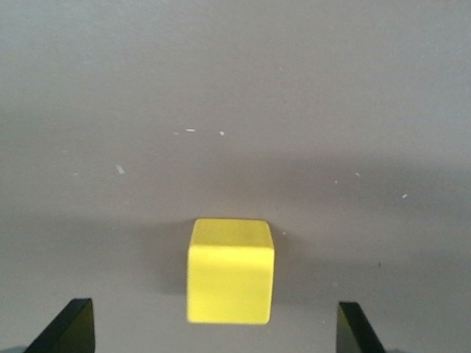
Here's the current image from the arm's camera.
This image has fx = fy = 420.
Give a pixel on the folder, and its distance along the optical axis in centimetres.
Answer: I don't see any folder in this image.
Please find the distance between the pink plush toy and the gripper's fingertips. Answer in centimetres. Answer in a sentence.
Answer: I can't find the pink plush toy in this picture.
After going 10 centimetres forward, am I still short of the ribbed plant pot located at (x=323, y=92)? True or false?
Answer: I'd need a view that shows the ribbed plant pot, and this one doesn't.
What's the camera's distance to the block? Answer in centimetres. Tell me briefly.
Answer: About 23.9 centimetres.
